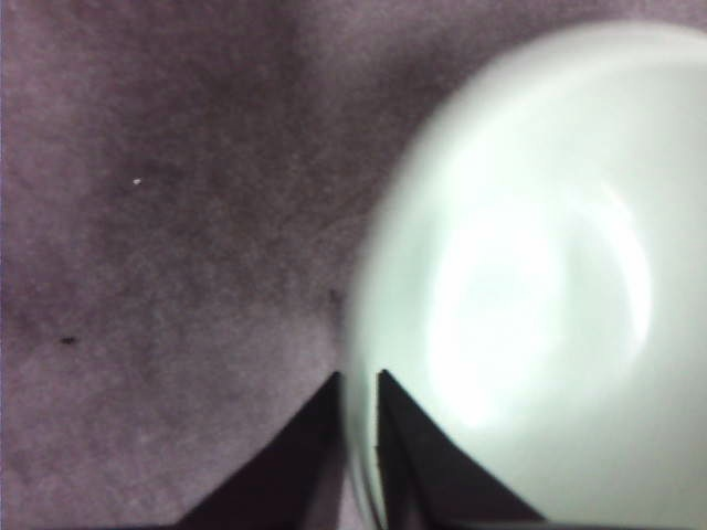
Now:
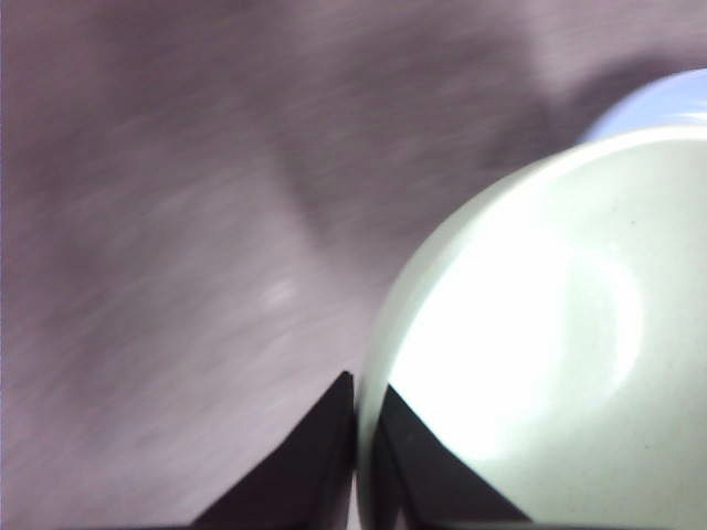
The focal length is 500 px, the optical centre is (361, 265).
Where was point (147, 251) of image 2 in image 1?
[376, 15]
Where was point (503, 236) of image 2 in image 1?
out of view
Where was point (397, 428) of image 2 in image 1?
on the gripper
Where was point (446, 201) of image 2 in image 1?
out of view
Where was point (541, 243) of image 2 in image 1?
out of view
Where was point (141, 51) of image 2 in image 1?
out of view
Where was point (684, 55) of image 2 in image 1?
out of view
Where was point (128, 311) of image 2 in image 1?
[336, 102]
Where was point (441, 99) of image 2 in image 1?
out of view
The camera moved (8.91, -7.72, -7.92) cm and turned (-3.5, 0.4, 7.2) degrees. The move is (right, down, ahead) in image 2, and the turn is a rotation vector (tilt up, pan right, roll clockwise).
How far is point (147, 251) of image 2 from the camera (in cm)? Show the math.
Same point in image 1: (376, 15)
Lens distortion: small
Without the rotation = (376, 15) rotated by (3.5, -0.4, -7.2) degrees = (338, -24)
Shift in y = -24 − 251 = -275 px
Pixels from centre = -24 − 265 = -289 px
Depth = (focal length × move down − pixels from centre × move ahead) / shift = (500 × (-7.72) − (-289) × (-7.92)) / (-275) = (-3860 − 2288.88) / (-275) = -6148.88 / (-275) = 22.4 cm
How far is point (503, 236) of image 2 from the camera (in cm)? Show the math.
Same point in image 1: out of view, so can't triangulate
Estimated depth ≈ 13.5 cm
